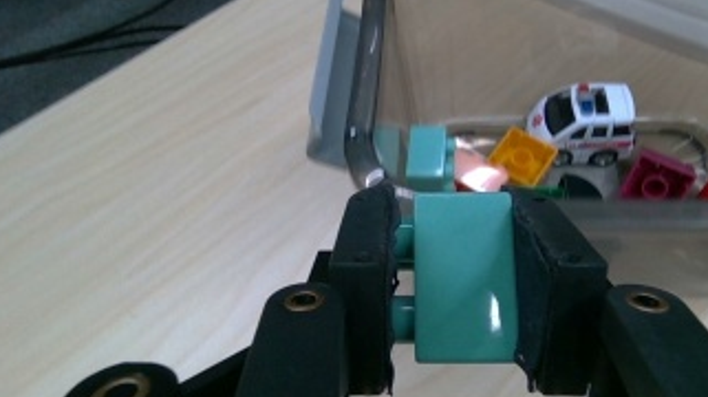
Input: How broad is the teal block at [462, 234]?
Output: roughly 19 millimeters
